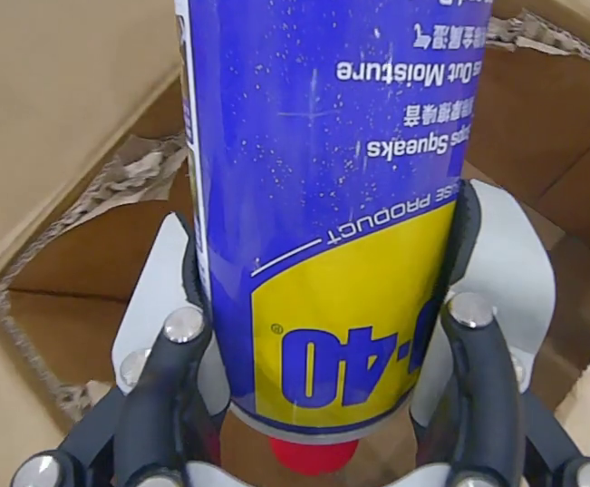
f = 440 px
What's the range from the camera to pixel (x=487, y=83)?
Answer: 21 centimetres
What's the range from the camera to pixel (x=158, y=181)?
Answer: 22 centimetres
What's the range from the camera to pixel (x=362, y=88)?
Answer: 7 centimetres
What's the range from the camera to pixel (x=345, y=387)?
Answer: 10 centimetres
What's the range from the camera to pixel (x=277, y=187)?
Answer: 8 centimetres
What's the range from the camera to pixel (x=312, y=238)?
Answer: 8 centimetres
